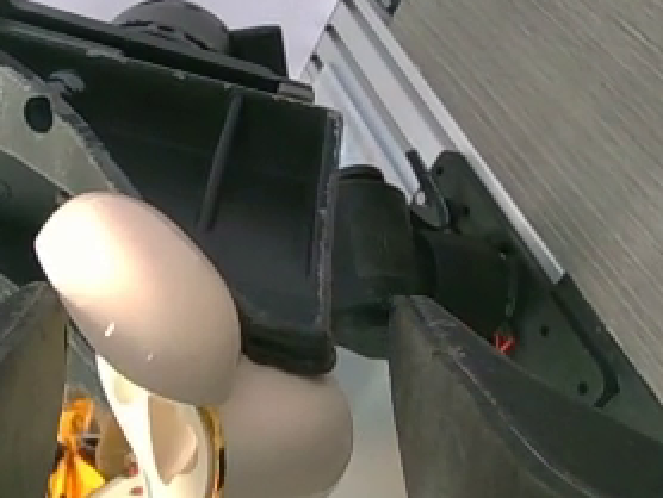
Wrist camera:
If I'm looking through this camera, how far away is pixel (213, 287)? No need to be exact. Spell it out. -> Fourteen centimetres.
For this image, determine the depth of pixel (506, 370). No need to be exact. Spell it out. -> Eleven centimetres.
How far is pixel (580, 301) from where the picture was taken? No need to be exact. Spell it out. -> Fifty-one centimetres.
